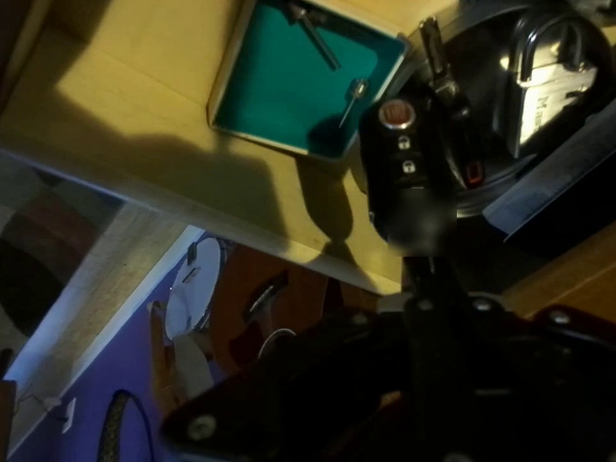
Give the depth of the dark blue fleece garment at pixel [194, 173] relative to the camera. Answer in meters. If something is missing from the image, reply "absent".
absent
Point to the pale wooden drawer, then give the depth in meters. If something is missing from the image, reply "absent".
[146, 115], 0.199 m
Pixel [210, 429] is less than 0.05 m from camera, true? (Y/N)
N
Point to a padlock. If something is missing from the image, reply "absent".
[550, 96]
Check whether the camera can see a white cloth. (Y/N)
N
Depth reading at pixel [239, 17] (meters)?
0.196 m
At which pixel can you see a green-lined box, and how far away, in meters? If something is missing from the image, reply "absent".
[297, 83], 0.222 m
